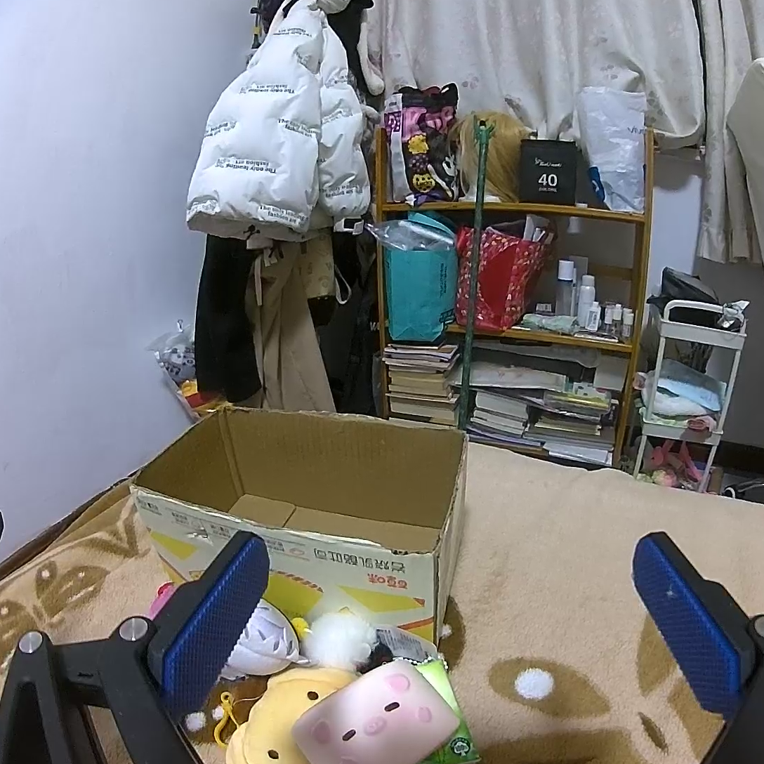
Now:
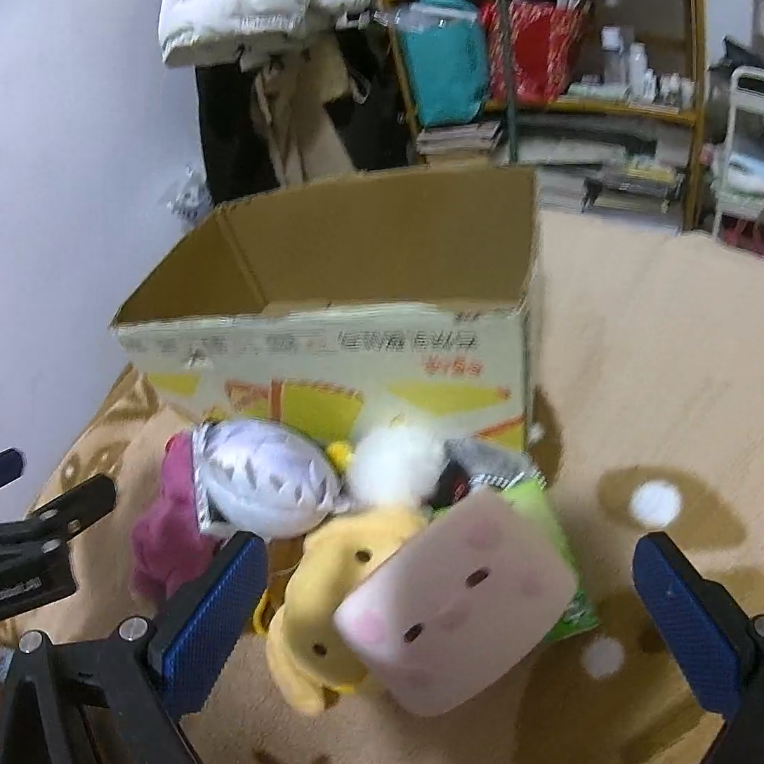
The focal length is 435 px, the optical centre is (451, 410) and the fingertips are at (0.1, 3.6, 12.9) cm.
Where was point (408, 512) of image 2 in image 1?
[347, 672]
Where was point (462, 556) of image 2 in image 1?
[384, 692]
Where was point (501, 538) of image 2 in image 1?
[409, 688]
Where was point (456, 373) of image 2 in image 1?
[388, 586]
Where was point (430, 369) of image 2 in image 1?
[371, 581]
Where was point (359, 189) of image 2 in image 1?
[333, 428]
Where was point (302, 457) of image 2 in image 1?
[278, 623]
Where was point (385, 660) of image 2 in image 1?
[327, 752]
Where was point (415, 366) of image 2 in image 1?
[362, 578]
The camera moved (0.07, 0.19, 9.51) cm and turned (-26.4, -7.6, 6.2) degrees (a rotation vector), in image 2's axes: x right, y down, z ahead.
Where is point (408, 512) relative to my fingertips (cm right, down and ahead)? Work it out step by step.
In image 1: (347, 672)
Lens distortion: too large to triangulate
Depth by eye: about 19.6 cm
Right of the camera = (x - centre x) * depth / focal length = (408 - 451) * 19.6 / 435 = -1.9 cm
Down from the camera = (y - centre y) * depth / focal length = (512 - 410) * 19.6 / 435 = 4.6 cm
Offset = (right, down, depth) - fingertips = (-1.9, 4.6, 19.6) - (0.1, 3.6, 12.9) = (-2.0, 1.0, 6.7) cm
Would the fingertips close on that exact spot? no
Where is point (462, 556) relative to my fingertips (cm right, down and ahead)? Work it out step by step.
In image 1: (384, 692)
Lens distortion: too large to triangulate
Depth by eye: about 12.8 cm
Right of the camera: about 0.3 cm
Down from the camera: about 4.5 cm
Offset = (right, down, depth) - fingertips = (0.3, 4.5, 12.8) - (0.1, 3.6, 12.9) = (0.2, 0.9, -0.1) cm
Would the fingertips close on that exact spot? yes
